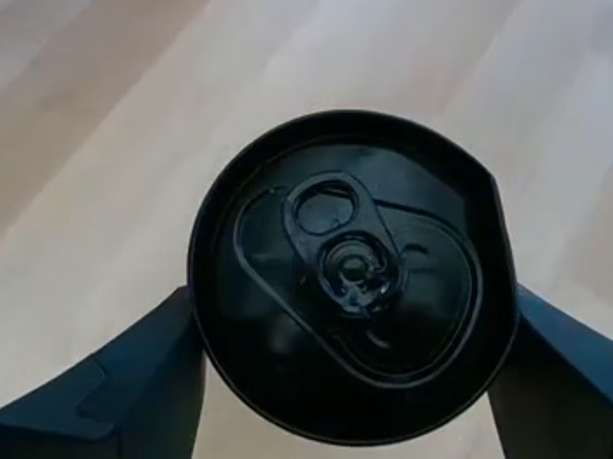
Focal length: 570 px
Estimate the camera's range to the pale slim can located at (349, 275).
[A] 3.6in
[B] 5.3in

A

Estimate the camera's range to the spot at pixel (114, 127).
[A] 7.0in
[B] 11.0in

B

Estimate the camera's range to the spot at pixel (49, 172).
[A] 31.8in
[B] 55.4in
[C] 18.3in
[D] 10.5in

D

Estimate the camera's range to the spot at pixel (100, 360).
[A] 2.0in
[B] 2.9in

B

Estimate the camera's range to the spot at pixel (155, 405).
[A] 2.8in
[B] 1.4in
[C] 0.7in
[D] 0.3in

A

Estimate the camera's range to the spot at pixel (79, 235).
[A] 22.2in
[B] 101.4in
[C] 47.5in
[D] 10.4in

D

